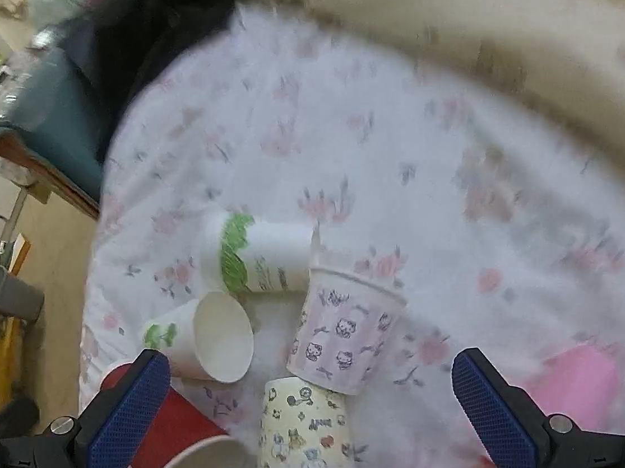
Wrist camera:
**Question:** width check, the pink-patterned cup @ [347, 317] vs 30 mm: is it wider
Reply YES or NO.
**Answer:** YES

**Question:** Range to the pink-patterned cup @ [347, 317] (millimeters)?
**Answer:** 204 mm

